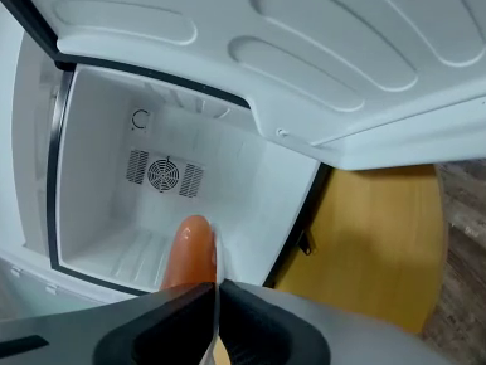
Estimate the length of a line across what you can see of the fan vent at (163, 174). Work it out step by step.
Real span ≈ 8.0 cm
Opposite edges: (152, 163), (174, 185)
Apparent span = sqrt((174 - 152)^2 + (185 - 163)^2) = 31 px
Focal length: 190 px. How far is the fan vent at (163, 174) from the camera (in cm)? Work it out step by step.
Distance = focal length * real span / apparent span = 190 * 8.0 / 31 = 49.0 cm
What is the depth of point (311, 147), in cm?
19.0
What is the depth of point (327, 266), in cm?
26.8
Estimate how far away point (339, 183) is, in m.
0.29
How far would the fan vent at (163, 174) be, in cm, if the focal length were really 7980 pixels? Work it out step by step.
Distance = focal length * real span / apparent span = 7980 * 8.0 / 31 = 2059.4 cm
